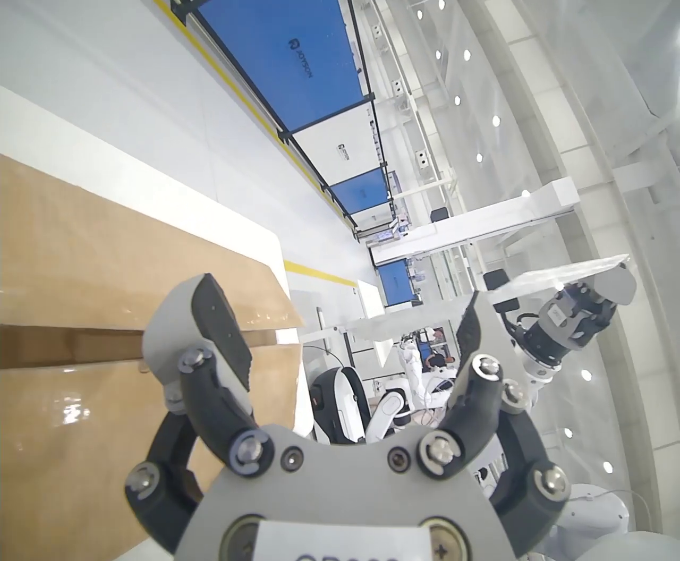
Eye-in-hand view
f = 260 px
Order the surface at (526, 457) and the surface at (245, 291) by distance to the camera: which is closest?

surface at (526, 457)

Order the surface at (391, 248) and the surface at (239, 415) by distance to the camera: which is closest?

surface at (239, 415)

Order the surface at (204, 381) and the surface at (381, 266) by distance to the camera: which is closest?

surface at (204, 381)

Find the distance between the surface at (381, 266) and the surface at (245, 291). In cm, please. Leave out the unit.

665.0

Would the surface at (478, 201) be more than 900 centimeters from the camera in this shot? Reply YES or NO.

NO.

